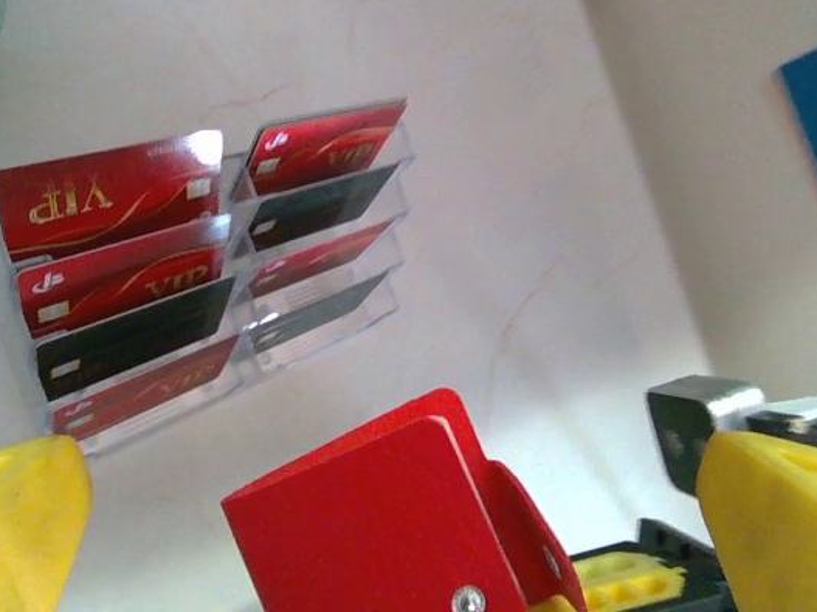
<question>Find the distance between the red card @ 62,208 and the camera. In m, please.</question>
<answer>0.223 m</answer>
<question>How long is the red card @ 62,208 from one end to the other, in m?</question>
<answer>0.083 m</answer>
